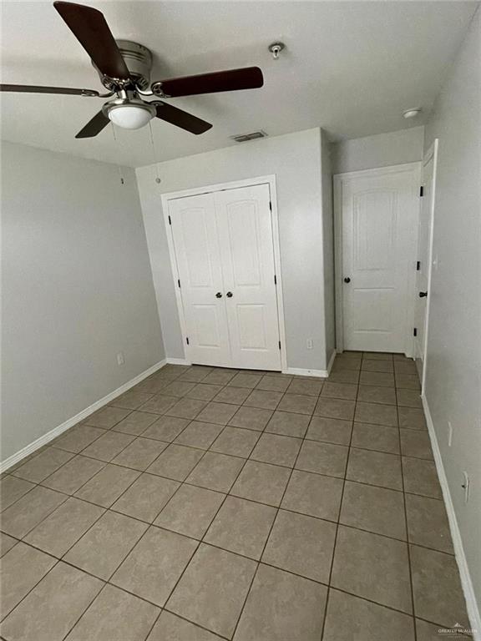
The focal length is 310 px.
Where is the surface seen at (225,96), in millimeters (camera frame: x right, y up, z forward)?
(-93, 1423, 1962)

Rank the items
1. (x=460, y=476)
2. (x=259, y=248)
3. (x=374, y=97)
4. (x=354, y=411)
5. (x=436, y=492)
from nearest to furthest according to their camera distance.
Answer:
(x=460, y=476) < (x=436, y=492) < (x=374, y=97) < (x=354, y=411) < (x=259, y=248)

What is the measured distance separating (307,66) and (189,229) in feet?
6.98

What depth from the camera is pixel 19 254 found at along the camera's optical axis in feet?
8.19

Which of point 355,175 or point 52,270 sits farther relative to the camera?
point 355,175

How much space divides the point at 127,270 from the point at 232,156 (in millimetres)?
1681

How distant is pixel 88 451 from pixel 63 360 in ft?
2.81

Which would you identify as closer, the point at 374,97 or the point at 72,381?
the point at 374,97

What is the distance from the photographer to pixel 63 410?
286cm

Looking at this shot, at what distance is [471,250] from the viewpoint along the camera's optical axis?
4.59 ft

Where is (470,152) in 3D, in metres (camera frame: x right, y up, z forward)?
(1.07, 0.78, 1.44)

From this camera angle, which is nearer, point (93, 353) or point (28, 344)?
point (28, 344)

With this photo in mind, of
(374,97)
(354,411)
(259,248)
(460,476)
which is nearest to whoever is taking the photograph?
(460,476)

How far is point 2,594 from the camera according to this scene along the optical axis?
4.92ft

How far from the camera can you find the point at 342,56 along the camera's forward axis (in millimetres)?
1640

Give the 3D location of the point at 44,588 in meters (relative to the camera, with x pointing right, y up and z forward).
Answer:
(-0.96, -1.31, 1.51)

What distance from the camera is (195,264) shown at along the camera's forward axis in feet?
12.0

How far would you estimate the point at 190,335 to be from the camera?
3.96 meters

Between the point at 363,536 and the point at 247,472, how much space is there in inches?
30.9

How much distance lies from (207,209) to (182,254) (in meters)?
0.61

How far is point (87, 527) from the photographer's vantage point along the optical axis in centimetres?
182

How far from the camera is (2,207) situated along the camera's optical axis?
238 cm

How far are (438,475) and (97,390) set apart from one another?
9.86ft
